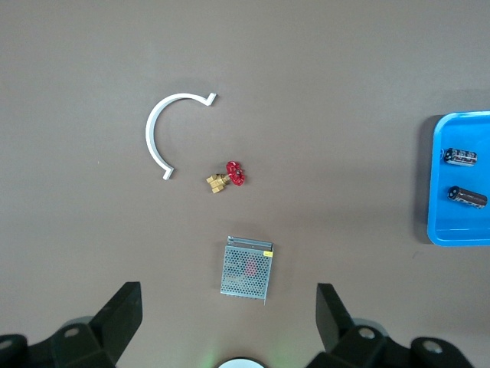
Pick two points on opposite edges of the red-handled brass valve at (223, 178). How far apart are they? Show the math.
True size ≈ 7.2 cm
Opposite edges: (210, 185), (242, 169)
Apparent size = √((242 − 210)² + (185 − 169)²) = 36 px
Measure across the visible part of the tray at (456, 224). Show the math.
True size ≈ 26.1 cm
Opposite edges: (458, 113), (458, 245)
Apparent size = 245 − 113 = 132 px
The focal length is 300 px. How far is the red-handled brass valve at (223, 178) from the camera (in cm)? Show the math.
Depth = focal length × true size ÷ apparent size = 300 × 7.2 ÷ 36 = 60.0 cm
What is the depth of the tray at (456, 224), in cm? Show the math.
Depth = focal length × true size ÷ apparent size = 300 × 26.1 ÷ 132 = 59.3 cm
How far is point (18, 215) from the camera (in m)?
0.664
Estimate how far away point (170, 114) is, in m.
0.606
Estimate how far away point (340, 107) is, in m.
0.584
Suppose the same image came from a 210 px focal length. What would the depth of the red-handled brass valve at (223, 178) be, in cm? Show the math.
Depth = focal length × true size ÷ apparent size = 210 × 7.2 ÷ 36 = 42.0 cm
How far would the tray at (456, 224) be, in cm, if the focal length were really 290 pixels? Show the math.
Depth = focal length × true size ÷ apparent size = 290 × 26.1 ÷ 132 = 57.3 cm
